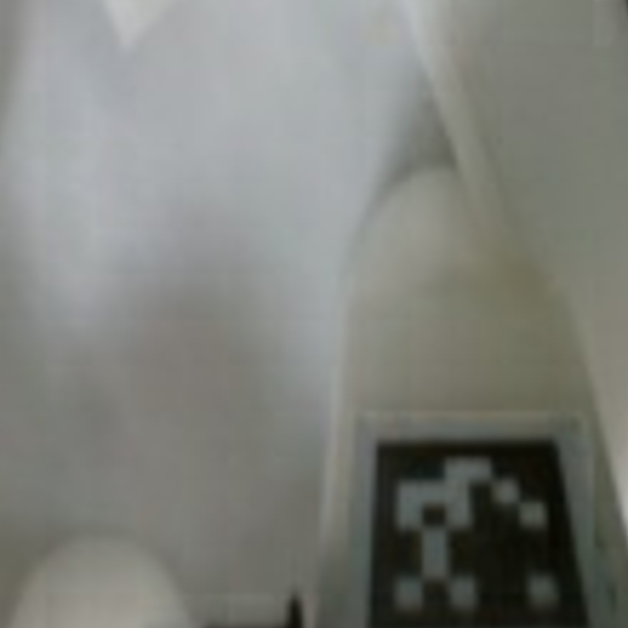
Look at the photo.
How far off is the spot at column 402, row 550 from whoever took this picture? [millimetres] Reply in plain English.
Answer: The z-distance from the camera to the spot at column 402, row 550 is 82 mm.
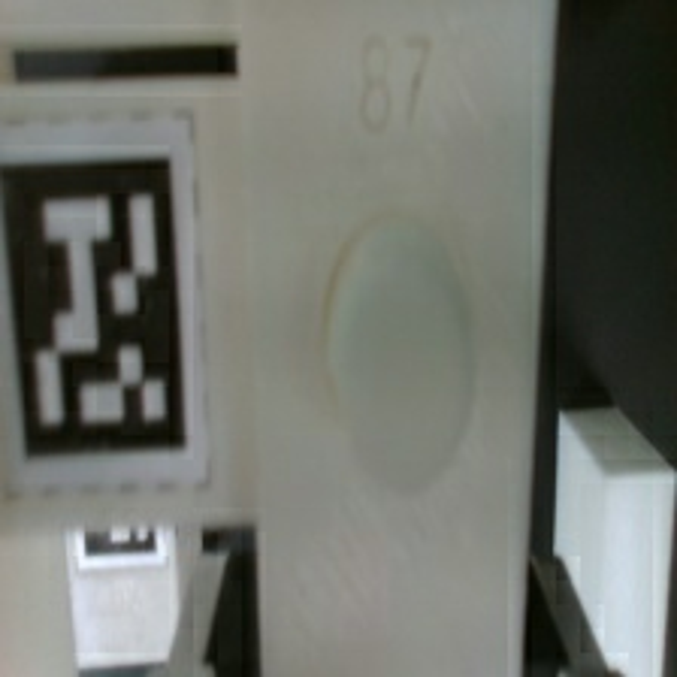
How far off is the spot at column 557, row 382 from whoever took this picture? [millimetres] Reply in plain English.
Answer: The z-distance from the camera to the spot at column 557, row 382 is 163 mm.
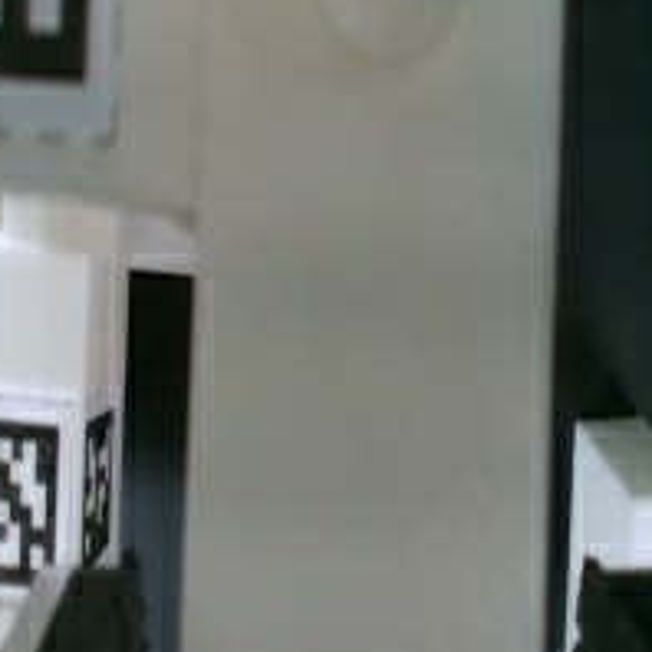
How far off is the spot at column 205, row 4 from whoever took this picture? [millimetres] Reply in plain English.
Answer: The z-distance from the camera to the spot at column 205, row 4 is 140 mm.
